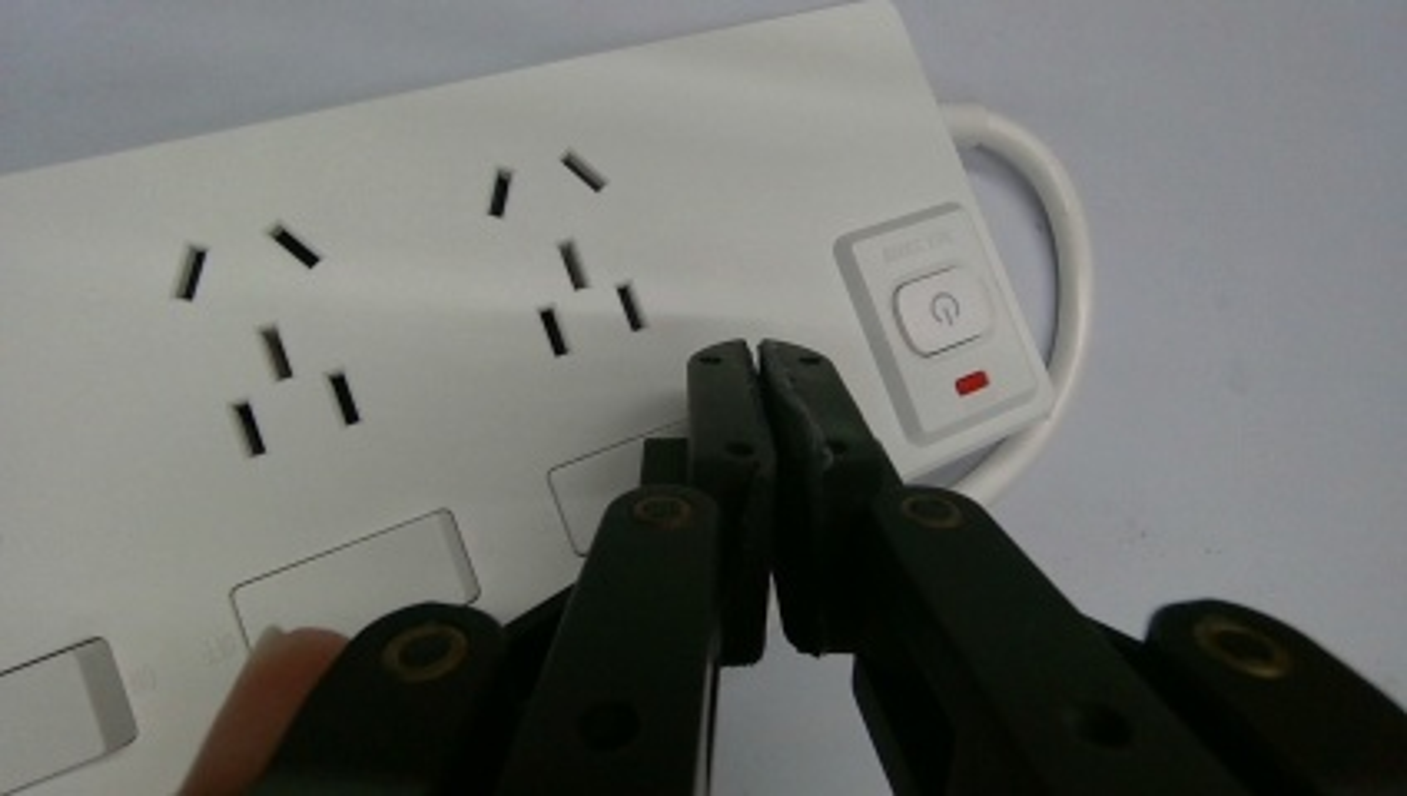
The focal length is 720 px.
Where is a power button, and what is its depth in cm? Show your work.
Location: (940, 303)
Opposite edges: (930, 277), (955, 342)
Size in pixels = √((955 - 930)² + (342 - 277)²) = 70 px
Real size ≈ 1.2 cm
Distance = focal length · real size / size in pixels = 720 · 1.2 / 70 = 12.3 cm
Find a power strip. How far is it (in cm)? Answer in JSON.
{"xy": [360, 310], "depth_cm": 10.4}
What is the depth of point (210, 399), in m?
0.098
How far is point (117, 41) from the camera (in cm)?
12.4
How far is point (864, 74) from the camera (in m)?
0.132
